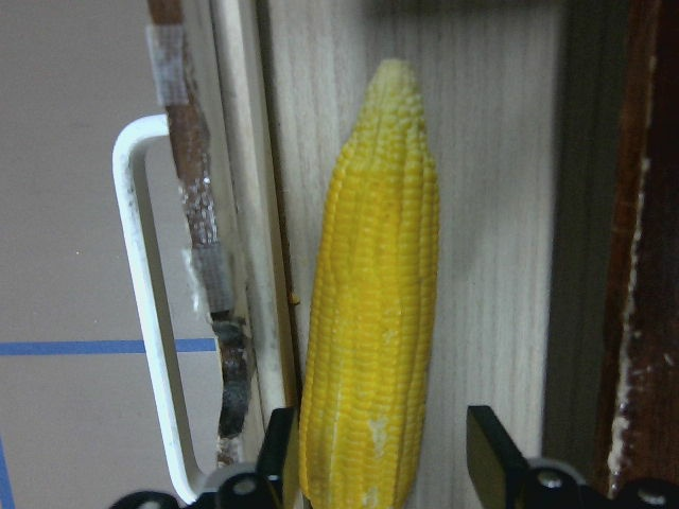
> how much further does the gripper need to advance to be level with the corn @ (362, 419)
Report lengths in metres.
Approx. 0.027 m.
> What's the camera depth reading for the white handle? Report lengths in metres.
It's about 0.171 m away.
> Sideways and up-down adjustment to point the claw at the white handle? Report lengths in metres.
Move the gripper 0.084 m to the left and 0.097 m up.
